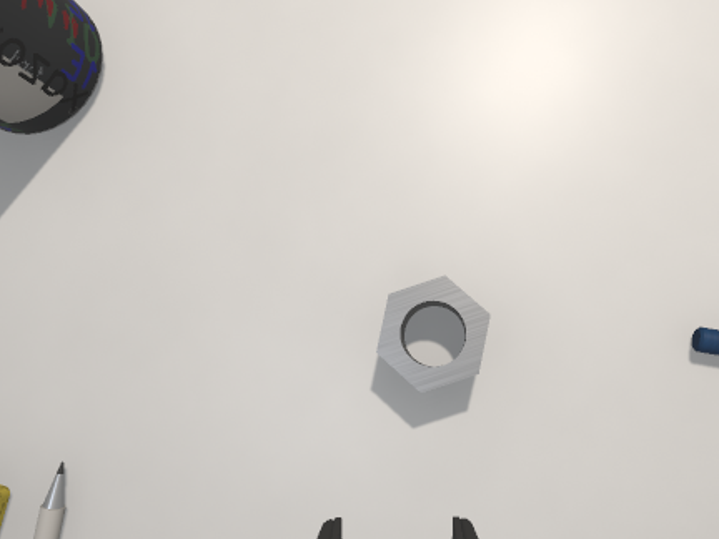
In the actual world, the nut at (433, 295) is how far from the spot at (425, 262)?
26 mm
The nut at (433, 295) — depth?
About 209 mm from the camera.
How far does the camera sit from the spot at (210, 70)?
That's 262 mm.
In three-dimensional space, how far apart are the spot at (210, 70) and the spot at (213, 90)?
My estimate is 9 mm.
